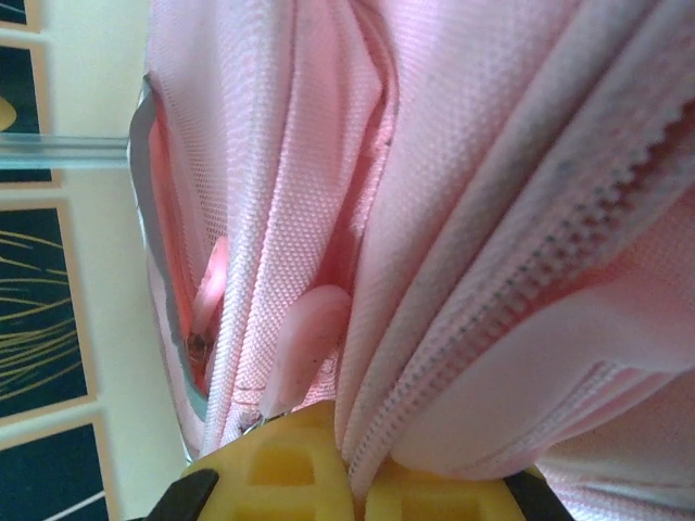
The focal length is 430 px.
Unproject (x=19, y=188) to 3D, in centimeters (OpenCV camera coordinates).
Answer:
(-51.4, -12.0, 66.5)

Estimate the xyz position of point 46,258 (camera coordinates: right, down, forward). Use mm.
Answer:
(-471, -10, 665)

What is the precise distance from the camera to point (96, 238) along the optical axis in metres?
0.699

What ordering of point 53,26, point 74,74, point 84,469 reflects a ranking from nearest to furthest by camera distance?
point 53,26, point 74,74, point 84,469

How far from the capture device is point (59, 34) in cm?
47.6

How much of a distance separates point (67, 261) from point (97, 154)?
0.184 m

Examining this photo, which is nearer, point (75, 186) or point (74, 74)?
point (74, 74)

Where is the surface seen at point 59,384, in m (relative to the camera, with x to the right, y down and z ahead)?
(-0.433, 0.180, 0.639)

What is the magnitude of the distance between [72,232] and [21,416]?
11.08 inches

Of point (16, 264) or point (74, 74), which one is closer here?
point (74, 74)

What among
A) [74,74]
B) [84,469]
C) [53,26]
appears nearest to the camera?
[53,26]

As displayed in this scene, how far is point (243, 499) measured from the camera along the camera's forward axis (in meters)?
0.062

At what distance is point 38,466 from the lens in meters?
0.608

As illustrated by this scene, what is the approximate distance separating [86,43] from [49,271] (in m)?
0.355

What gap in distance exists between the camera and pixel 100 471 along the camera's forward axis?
64.0cm

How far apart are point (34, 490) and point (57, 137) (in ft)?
1.731

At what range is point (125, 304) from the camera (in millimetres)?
697

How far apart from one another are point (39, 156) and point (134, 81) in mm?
233

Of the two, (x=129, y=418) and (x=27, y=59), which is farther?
(x=129, y=418)

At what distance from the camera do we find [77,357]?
65.7 cm

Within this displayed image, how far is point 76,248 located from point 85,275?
0.153ft

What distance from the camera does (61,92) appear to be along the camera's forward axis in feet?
1.895

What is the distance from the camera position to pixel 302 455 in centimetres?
7.5
